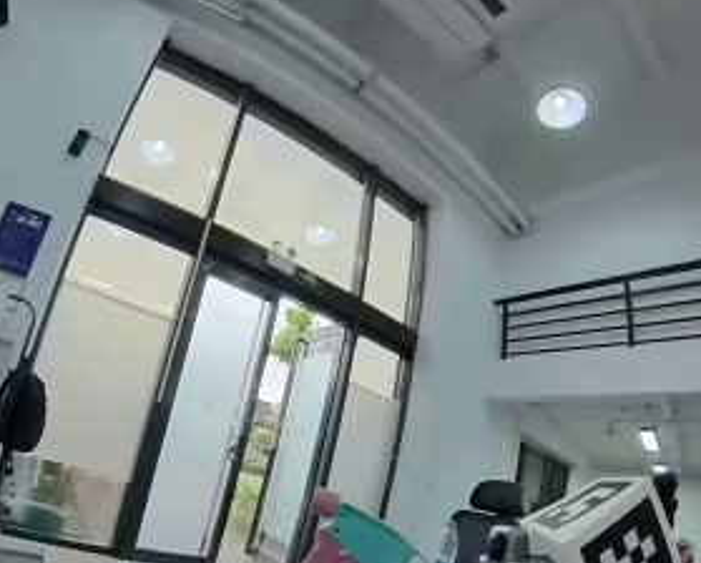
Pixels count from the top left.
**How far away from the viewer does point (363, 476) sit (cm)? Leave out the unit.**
347.1

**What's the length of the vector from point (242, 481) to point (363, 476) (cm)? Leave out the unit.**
124.8

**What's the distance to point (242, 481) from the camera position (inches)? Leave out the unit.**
110.3

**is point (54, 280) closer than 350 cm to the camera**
Yes.

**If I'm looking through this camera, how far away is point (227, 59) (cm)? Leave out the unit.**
349.2

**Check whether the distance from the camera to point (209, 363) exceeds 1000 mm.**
Yes.

